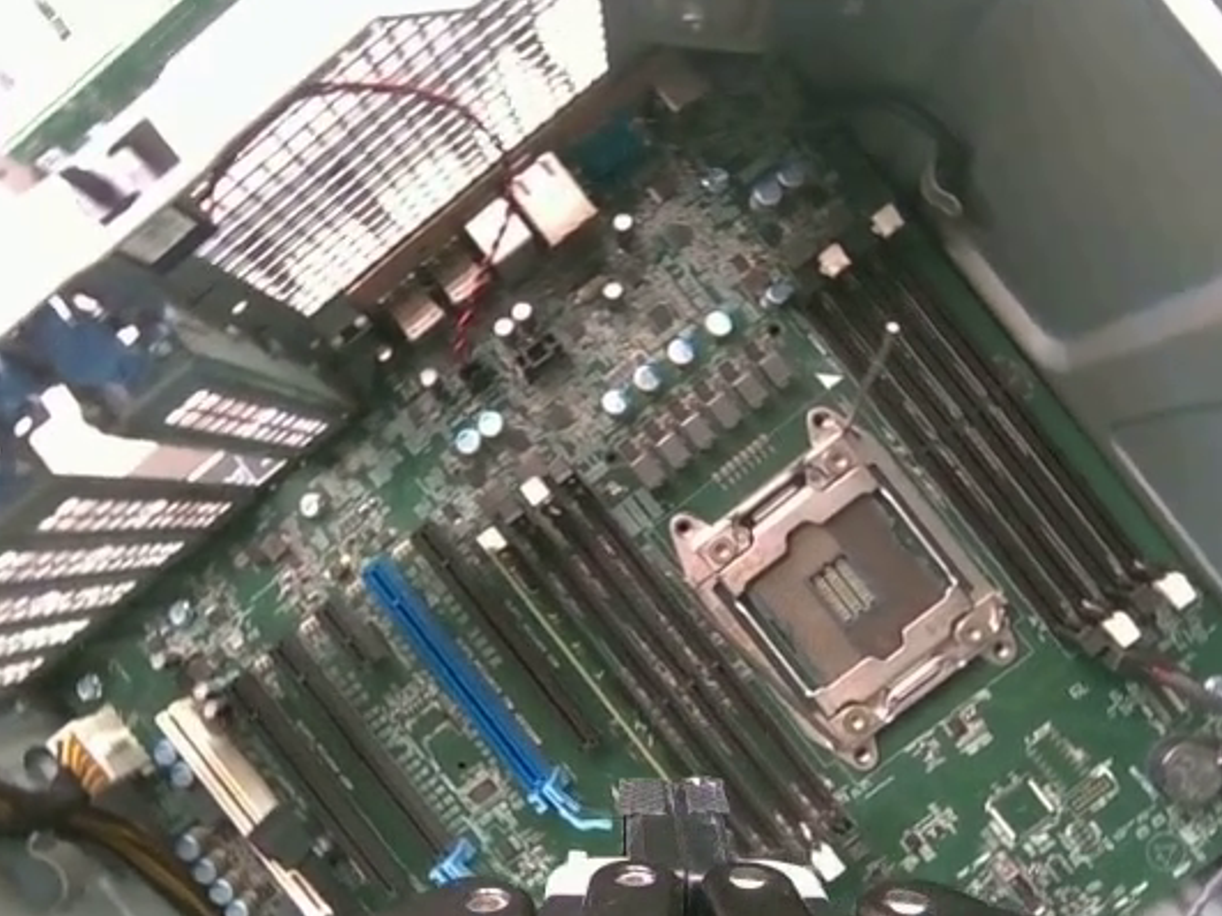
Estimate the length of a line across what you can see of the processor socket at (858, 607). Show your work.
True span ≈ 8.5 cm
Edges: (764, 487), (926, 693)
Apparent span = √((926 − 764)² + (693 − 487)²) = 262 px
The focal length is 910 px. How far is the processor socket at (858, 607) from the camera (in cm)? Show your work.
Depth = focal length × true span ÷ apparent span = 910 × 8.5 ÷ 262 = 29.5 cm
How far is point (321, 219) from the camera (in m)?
0.23
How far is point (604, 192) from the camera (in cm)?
29.8
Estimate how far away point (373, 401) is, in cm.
30.5
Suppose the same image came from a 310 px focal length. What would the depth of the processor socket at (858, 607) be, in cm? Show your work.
Depth = focal length × true span ÷ apparent span = 310 × 8.5 ÷ 262 = 10.1 cm
